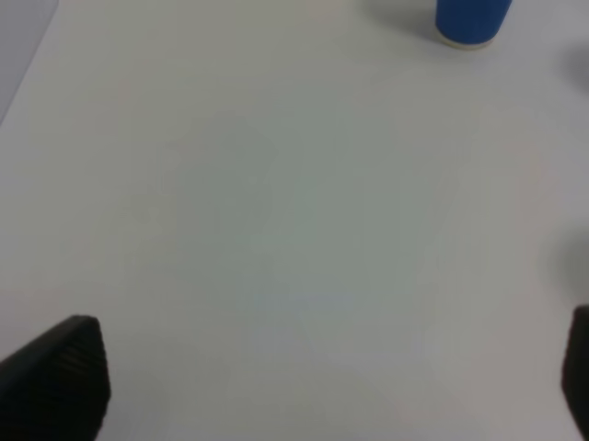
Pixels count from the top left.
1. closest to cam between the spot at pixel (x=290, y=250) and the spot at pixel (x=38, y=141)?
the spot at pixel (x=290, y=250)
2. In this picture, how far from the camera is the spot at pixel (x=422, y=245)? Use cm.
approximately 35.9 centimetres
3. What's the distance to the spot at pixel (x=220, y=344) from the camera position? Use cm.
approximately 31.8 centimetres
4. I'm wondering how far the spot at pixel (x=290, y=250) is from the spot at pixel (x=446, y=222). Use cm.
approximately 10.5 centimetres
